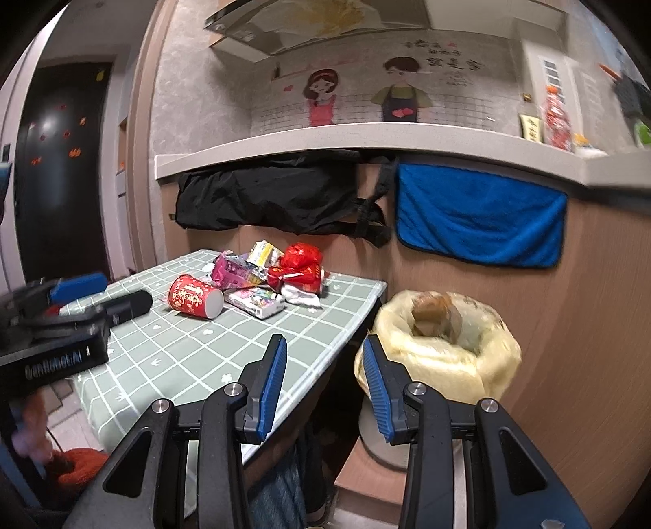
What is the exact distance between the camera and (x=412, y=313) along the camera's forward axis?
419mm

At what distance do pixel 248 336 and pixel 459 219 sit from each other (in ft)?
1.358

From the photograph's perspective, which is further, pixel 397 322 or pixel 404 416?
pixel 397 322

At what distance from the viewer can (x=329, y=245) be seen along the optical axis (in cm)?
56.9

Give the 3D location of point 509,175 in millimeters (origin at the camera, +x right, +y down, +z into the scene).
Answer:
(347, -187, 345)

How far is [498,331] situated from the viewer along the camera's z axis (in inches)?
12.55

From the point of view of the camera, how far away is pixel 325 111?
1.004m

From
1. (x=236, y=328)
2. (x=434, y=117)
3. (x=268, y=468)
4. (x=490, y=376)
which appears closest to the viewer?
(x=268, y=468)

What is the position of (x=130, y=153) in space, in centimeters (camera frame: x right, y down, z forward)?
(-79.6, -50.4, 70.8)

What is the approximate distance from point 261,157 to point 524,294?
0.680 metres

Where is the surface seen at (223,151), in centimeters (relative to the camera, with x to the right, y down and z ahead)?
(-28.5, -35.2, 60.4)

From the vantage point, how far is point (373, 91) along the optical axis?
86.9 cm

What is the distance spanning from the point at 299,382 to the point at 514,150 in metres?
0.502

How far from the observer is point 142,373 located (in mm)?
243

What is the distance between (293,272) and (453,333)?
303 millimetres

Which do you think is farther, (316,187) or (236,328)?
(316,187)

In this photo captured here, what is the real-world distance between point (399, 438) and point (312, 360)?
0.819 ft

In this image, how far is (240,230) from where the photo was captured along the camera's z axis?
69.3 centimetres

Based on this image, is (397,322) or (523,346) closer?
(397,322)

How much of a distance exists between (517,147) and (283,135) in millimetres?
490

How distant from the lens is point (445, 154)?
0.382 metres

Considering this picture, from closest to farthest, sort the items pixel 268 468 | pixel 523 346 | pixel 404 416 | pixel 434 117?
pixel 404 416
pixel 268 468
pixel 523 346
pixel 434 117

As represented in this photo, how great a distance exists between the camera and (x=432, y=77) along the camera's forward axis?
729 millimetres
